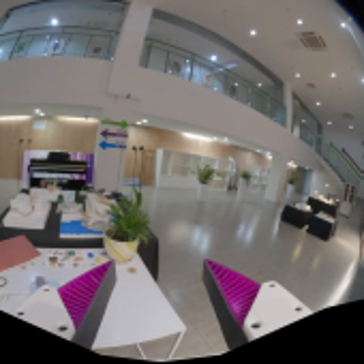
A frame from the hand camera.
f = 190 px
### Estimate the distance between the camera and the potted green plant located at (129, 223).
Approx. 0.82 metres.

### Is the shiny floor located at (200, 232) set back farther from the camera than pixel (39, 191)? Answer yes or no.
Yes.

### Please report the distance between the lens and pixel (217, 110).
Approx. 4.79 metres.

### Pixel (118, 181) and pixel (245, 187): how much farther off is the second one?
Approx. 2.96 metres.

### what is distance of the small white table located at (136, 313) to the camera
Approx. 0.54 metres.

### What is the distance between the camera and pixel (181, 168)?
Approx. 6.81 metres.

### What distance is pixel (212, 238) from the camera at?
Approx. 3.24 metres.

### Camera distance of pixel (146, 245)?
Approx. 1.19 metres.

